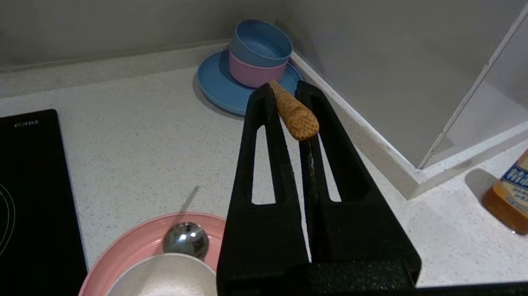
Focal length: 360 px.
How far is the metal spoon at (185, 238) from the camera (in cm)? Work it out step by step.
Real size ≈ 4.9 cm
Opposite edges: (165, 235), (208, 243)
Size in pixels = √((208 - 165)² + (243 - 235)²) = 44 px
Depth = focal length × real size / size in pixels = 360 × 4.9 / 44 = 40.1 cm
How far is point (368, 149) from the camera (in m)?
0.571
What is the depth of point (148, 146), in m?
0.523
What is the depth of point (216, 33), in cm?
72.3
